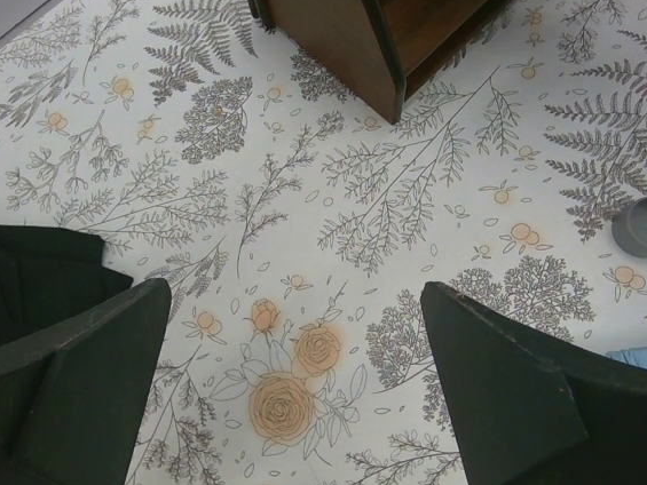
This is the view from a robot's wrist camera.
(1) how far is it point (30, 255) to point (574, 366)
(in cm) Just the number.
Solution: 32.5
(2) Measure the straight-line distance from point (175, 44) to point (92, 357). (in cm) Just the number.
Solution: 30.7
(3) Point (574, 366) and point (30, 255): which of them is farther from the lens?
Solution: point (30, 255)
